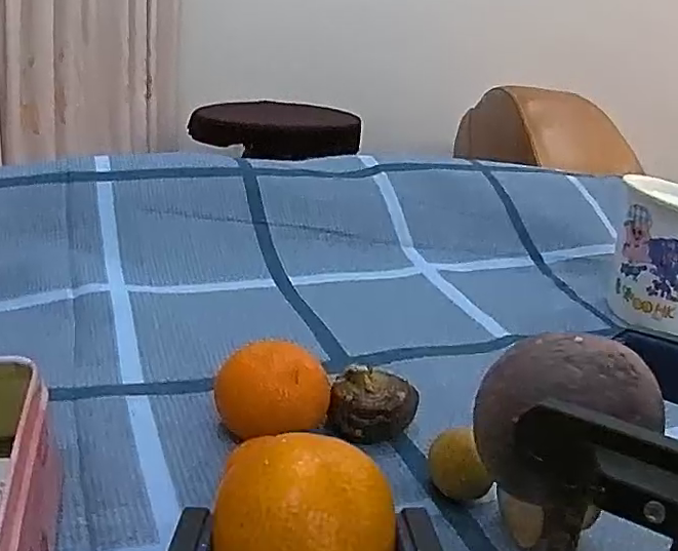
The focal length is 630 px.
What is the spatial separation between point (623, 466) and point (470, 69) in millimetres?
2617

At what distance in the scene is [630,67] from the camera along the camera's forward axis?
238.1 cm

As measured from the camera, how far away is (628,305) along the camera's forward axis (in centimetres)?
41.5

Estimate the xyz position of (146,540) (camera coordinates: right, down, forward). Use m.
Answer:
(-0.065, 0.089, 0.193)

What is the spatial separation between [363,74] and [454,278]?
2298 millimetres

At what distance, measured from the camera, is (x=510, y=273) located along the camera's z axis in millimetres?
458

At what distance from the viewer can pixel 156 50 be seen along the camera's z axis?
7.494ft

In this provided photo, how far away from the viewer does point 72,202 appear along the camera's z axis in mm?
401

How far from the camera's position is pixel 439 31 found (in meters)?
2.473

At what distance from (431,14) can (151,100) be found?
117.8cm

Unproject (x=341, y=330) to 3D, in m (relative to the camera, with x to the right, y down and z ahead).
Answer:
(0.001, 0.031, 0.351)

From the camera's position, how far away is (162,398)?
27.3 centimetres

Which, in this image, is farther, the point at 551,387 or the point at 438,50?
the point at 438,50

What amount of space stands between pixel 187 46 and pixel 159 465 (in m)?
2.588

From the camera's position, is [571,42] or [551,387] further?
[571,42]

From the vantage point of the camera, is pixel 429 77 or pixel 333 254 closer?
pixel 333 254

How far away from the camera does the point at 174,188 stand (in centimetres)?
43.1

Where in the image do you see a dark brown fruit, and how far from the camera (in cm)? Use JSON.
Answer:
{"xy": [372, 403], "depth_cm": 25.8}

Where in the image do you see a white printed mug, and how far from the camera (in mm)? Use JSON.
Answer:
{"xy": [667, 267], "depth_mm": 386}

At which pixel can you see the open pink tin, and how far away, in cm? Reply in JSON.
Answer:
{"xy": [31, 478], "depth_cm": 16.5}
